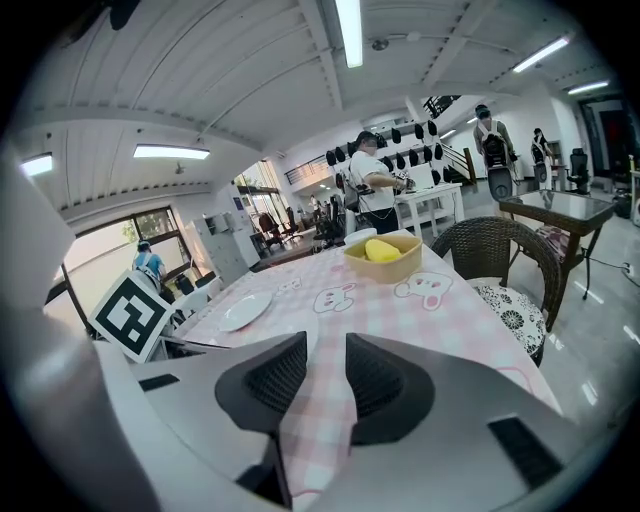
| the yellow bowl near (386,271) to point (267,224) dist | 4.98 metres. |
